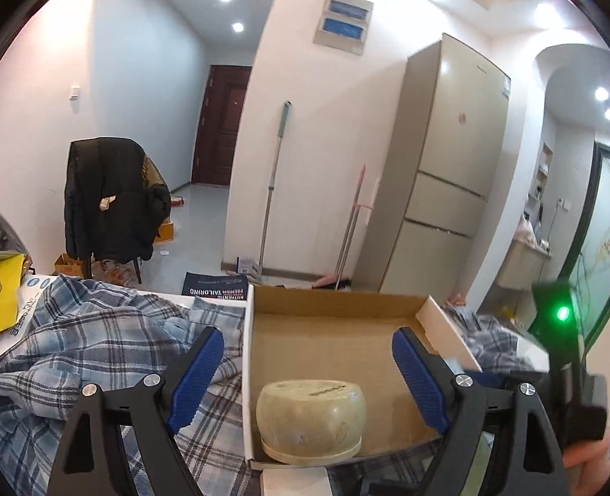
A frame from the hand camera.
Which is more close to camera, the spot at (201, 365) or the spot at (309, 362)?
The spot at (201, 365).
Camera distance of the spot at (201, 131)? I need it in inches.
137.9 inches.
Is the spot at (135, 347) at less than 3 inches from the camera? Answer yes or no.
No.
farther from camera: the spot at (465, 148) or the spot at (472, 290)?
The spot at (472, 290).
Depth reading at the spot at (129, 209)? I need it in inches.
38.2 inches.
Tell me the distance between the spot at (465, 148) and the spot at (201, 131). I need it in inches.
151.0 inches.
Checking: how far is the spot at (135, 347) from the spot at (129, 209)? I need it in inches.
43.2 inches.
Work out how far the spot at (201, 365) is from the spot at (472, 290). I need it in inches.
73.0 inches.
